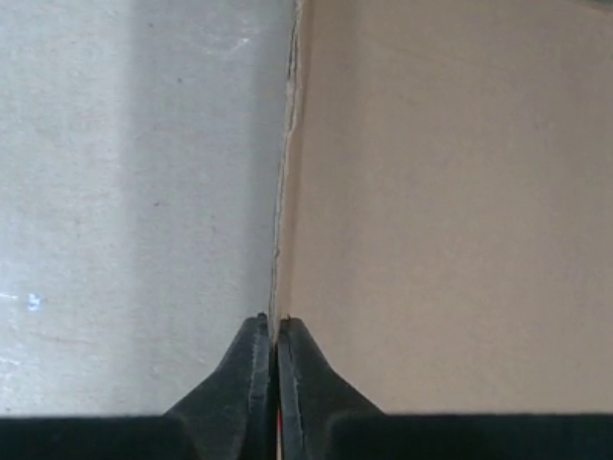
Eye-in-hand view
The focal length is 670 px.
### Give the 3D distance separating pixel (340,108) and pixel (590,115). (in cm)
approx 8.5 cm

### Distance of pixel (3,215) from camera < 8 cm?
No.

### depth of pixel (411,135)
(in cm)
Roughly 21.5 cm from the viewpoint.

